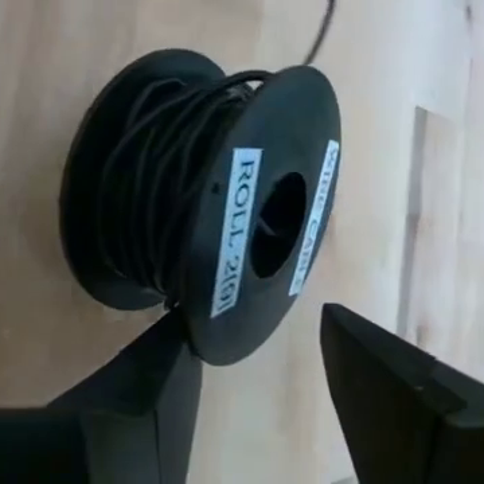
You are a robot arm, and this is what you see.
> Checking: how far is the small black two-flanged spool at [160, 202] from my camera right now in inches? Return JSON.
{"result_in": 3.5}
> How far across, left or right, is the small black two-flanged spool from the jaws in inches? Return JSON. Count right as positive.
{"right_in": -0.9}
> Please report the up or down distance, in the wrist camera image, between the gripper's pointing line and the small black two-flanged spool. [inches] Return JSON. Use signs: + is up.
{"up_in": 1.3}
